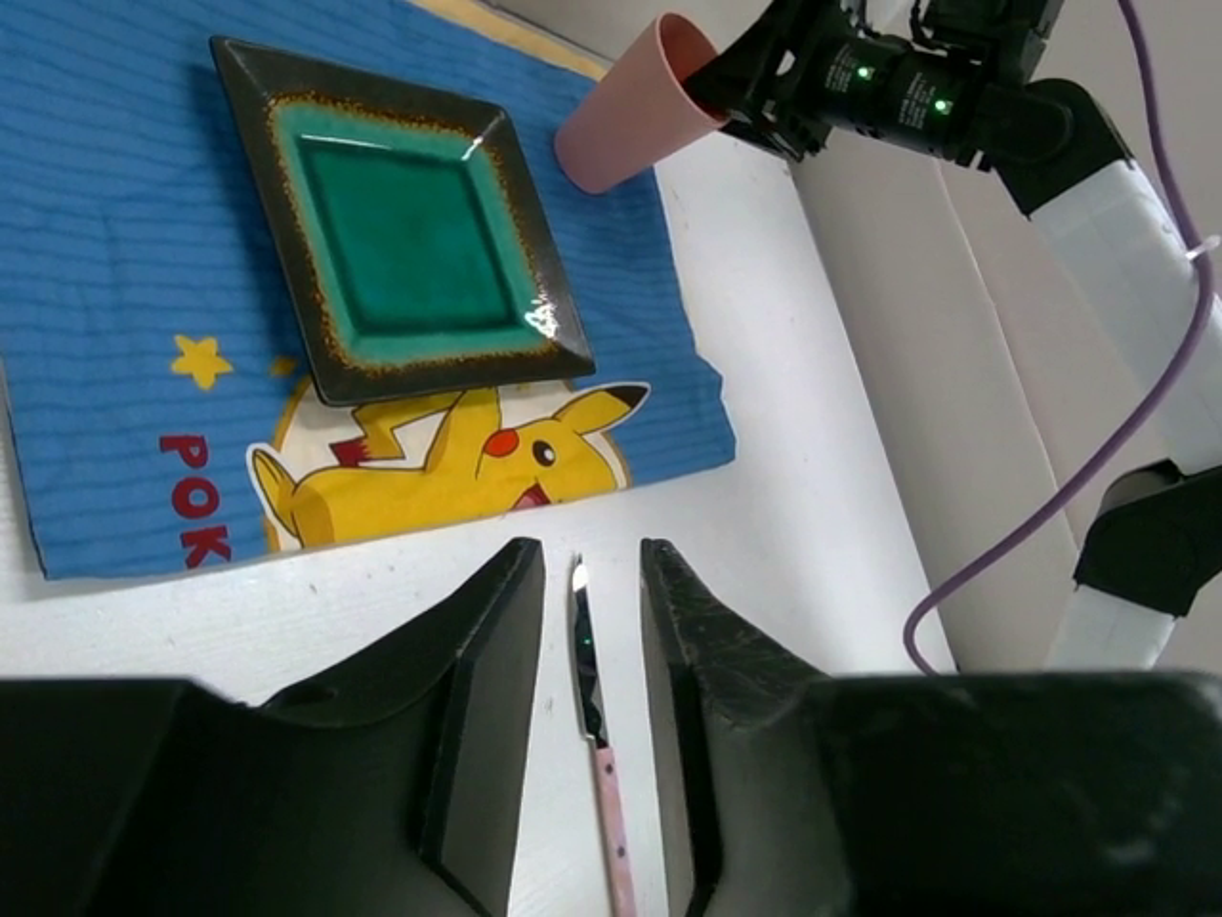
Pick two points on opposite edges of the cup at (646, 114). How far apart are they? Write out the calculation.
Actual size ≈ 14.1 cm
Edges: (576, 185), (712, 48)
Size in the image = √((712 - 576)² + (185 - 48)²) = 193 px
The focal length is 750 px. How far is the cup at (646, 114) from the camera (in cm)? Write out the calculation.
Depth = focal length · actual size / size in the image = 750 · 14.1 / 193 = 54.8 cm
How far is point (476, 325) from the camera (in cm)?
47.0
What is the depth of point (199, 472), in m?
0.34
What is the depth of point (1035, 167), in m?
0.42
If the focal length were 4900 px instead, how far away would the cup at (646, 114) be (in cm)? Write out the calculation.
Depth = focal length · actual size / size in the image = 4900 · 14.1 / 193 = 358.0 cm
